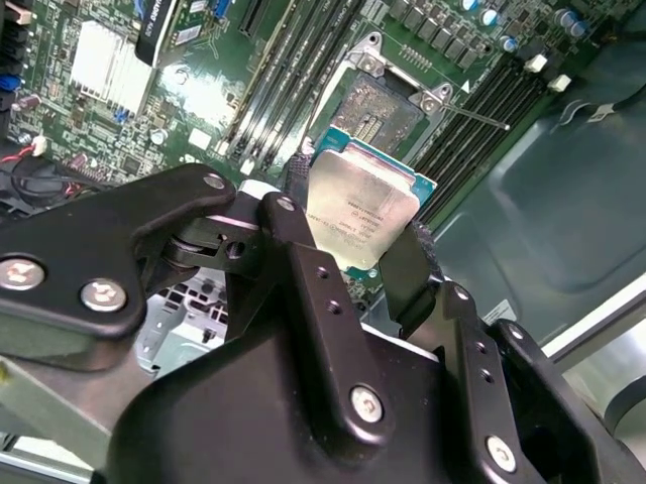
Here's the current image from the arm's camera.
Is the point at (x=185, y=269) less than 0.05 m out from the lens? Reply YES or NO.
NO
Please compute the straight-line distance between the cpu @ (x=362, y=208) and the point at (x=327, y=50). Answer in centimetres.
Somewhere around 14.1 cm.
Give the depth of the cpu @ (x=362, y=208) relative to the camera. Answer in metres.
About 0.146 m from the camera.
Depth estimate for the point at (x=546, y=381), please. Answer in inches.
That's 3.8 in.
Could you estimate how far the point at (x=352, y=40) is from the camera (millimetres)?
Estimated at 242 mm.
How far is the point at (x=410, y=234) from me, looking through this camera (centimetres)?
Close to 14.8 cm.
